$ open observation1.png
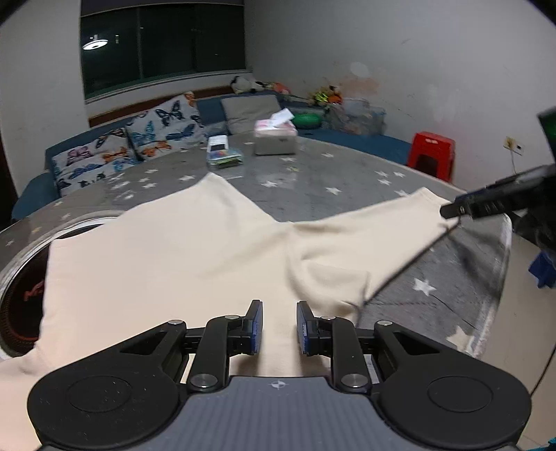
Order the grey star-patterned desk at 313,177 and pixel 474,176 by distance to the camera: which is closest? the grey star-patterned desk at 313,177
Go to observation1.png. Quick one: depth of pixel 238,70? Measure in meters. approximately 2.80 m
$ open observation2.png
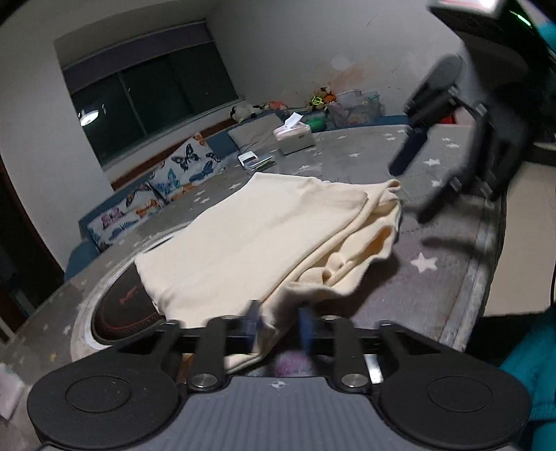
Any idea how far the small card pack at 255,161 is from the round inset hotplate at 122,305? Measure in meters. approximately 0.44 m
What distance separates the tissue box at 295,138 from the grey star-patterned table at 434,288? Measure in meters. approximately 0.53 m
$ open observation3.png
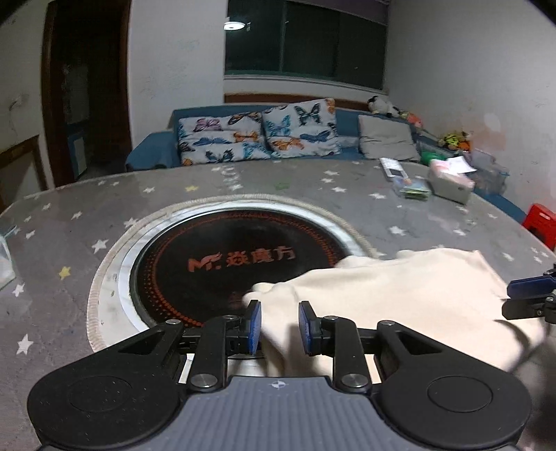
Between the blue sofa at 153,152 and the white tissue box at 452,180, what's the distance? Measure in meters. approximately 1.36 m
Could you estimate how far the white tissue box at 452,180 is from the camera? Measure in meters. approximately 0.44 m
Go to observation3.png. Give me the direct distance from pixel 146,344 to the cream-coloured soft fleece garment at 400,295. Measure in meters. approximately 0.18 m
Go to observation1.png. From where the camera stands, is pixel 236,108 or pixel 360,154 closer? pixel 360,154
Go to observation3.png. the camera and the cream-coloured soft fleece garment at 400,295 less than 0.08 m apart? no
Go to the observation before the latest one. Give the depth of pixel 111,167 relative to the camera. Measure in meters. approximately 2.14 m
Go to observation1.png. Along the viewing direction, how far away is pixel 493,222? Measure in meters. approximately 0.30 m
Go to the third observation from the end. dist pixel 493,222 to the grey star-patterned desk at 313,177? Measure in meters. approximately 0.31 m
